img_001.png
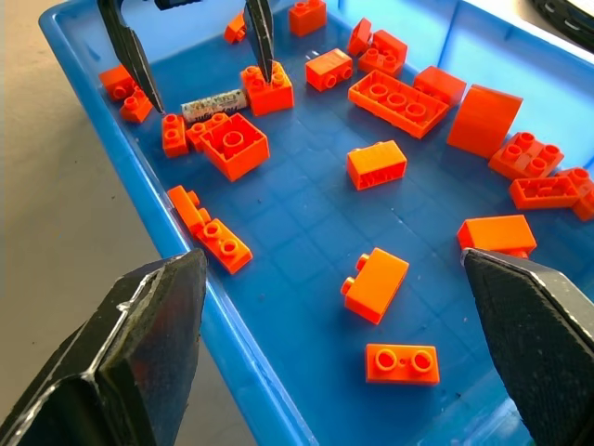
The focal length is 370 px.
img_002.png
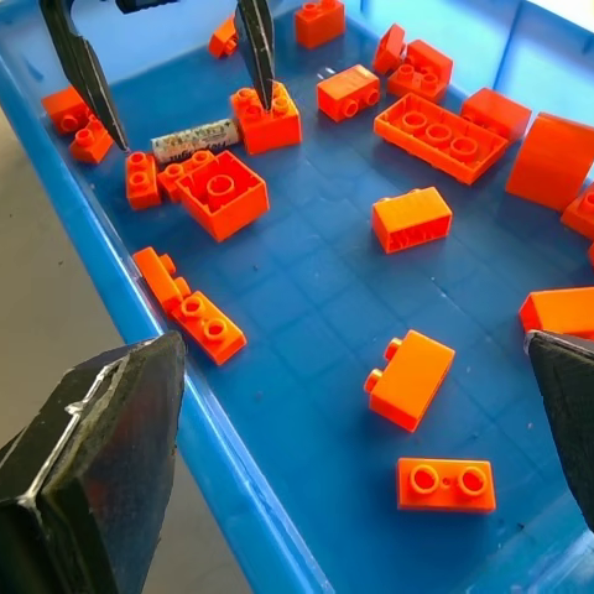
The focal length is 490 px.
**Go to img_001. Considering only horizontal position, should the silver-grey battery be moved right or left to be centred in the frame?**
Right.

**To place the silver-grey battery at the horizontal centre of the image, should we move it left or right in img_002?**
Right.

